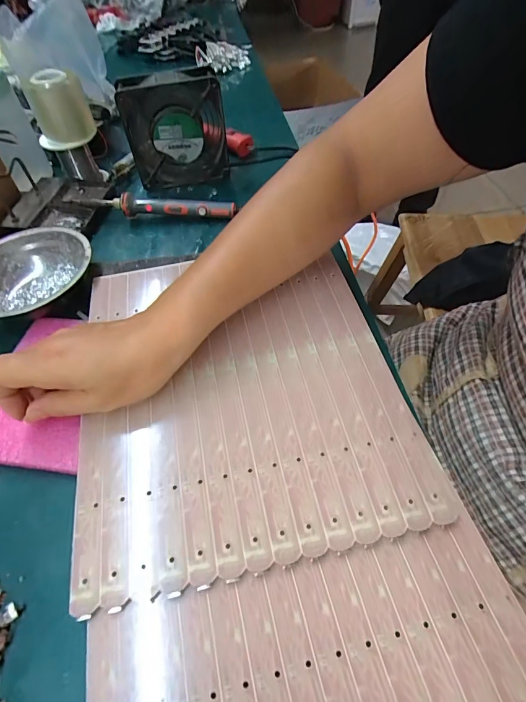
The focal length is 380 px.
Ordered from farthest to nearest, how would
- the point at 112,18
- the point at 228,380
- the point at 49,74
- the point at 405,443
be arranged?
the point at 112,18 > the point at 49,74 > the point at 228,380 > the point at 405,443

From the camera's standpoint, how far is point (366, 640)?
0.678 feet

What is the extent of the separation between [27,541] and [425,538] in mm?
259

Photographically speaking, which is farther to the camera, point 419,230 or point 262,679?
point 419,230

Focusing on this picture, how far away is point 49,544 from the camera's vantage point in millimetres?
252

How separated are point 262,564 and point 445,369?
26.1 cm

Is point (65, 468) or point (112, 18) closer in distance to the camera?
point (65, 468)

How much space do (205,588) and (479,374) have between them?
0.28 m

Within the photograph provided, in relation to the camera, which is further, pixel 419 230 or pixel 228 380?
pixel 419 230

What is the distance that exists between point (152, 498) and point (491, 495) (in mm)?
265

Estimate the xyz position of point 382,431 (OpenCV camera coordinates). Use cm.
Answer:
(8.6, 5.8, 27.2)

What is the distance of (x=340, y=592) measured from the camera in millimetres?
220

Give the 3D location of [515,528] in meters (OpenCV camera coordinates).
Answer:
(0.195, 0.137, 0.290)

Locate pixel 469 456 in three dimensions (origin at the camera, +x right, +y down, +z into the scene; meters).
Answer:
(0.178, 0.091, 0.324)

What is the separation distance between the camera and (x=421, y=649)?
0.669ft

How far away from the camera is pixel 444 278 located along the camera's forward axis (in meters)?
0.64

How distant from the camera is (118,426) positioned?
272mm

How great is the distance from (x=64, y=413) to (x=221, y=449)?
0.384 feet

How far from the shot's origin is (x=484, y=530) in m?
0.32

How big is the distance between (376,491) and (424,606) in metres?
0.07

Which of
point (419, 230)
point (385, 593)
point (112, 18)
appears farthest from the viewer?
point (112, 18)

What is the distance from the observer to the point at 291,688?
7.73 inches

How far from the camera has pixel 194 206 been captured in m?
0.45
